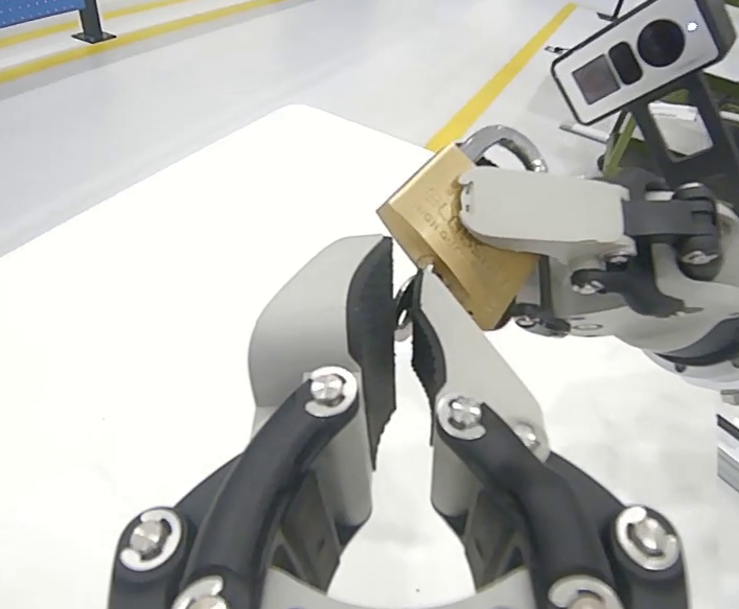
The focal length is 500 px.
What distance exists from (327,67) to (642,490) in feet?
8.402

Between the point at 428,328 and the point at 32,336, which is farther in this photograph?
the point at 32,336

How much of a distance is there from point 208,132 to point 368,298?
1.991 meters

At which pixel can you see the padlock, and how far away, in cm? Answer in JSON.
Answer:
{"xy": [426, 220], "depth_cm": 13.0}

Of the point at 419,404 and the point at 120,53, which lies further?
the point at 120,53

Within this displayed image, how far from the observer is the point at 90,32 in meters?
2.319

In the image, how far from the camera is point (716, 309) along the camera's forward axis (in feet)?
0.530

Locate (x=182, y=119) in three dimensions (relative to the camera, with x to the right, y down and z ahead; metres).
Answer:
(-0.712, -0.704, 1.930)

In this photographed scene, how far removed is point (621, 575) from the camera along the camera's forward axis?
0.216ft

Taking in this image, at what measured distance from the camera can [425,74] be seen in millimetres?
2617

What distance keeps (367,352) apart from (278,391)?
2.0 cm

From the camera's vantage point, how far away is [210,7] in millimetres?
2825

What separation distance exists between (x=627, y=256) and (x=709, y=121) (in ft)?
0.367

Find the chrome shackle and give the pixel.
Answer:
(504, 143)

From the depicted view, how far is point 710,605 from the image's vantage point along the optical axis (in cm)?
29.3

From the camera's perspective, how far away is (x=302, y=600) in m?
0.064

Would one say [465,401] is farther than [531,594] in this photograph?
Yes

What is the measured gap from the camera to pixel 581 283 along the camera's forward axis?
14.5cm

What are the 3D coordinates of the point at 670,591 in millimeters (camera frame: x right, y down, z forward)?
(40, 39, 63)
